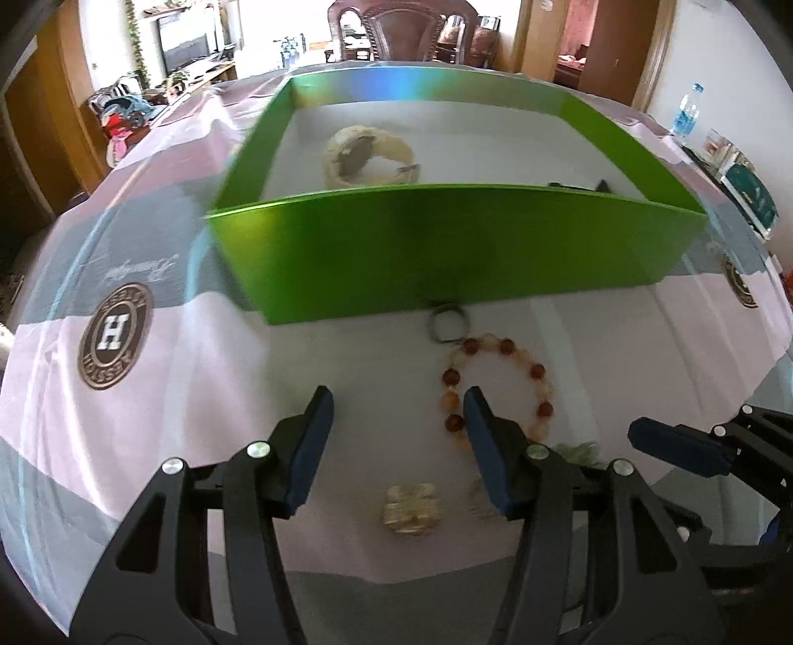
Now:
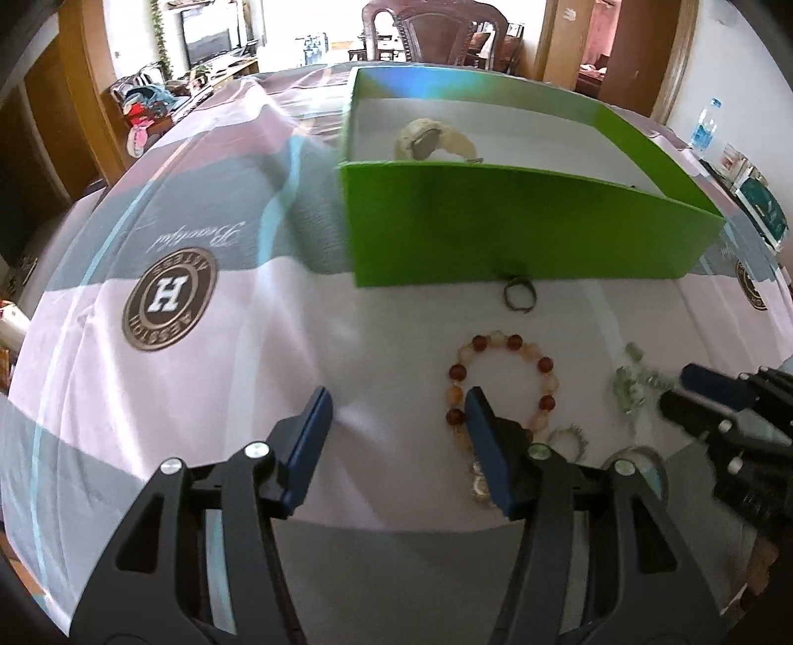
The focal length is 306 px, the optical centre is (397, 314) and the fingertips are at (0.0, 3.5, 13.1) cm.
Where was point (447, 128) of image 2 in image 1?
[382, 134]
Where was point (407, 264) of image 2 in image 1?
[327, 296]
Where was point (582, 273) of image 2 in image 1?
[539, 290]
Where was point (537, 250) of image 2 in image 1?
[483, 271]
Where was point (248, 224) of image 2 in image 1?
[181, 256]
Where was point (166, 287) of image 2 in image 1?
[111, 325]
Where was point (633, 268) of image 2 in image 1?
[600, 277]
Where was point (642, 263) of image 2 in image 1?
[611, 271]
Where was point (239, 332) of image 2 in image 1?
[168, 373]
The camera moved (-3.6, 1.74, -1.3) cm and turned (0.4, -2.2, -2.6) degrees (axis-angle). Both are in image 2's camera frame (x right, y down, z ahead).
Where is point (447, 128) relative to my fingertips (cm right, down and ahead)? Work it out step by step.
Same point in image 1: (382, 134)
Lens distortion: too large to triangulate
Depth by eye ≈ 20.8 cm
Right of the camera ≈ 4.0 cm
Down from the camera ≈ -14.7 cm
From the fingertips = (right, down, depth) − fingertips = (4.0, -14.7, 20.8) − (0.0, 3.5, 13.1) = (4.0, -18.2, 7.7) cm
If I closed now, would that point be between the fingertips? no
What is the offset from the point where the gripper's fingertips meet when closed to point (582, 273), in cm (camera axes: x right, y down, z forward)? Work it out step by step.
Same point in image 1: (539, 290)
Lens distortion: too large to triangulate
Depth by eye ≈ 16.4 cm
Right of the camera ≈ 11.5 cm
Down from the camera ≈ -2.6 cm
From the fingertips = (right, down, depth) − fingertips = (11.5, -2.6, 16.4) − (0.0, 3.5, 13.1) = (11.5, -6.1, 3.3) cm
If I closed now, would that point be between the fingertips? no
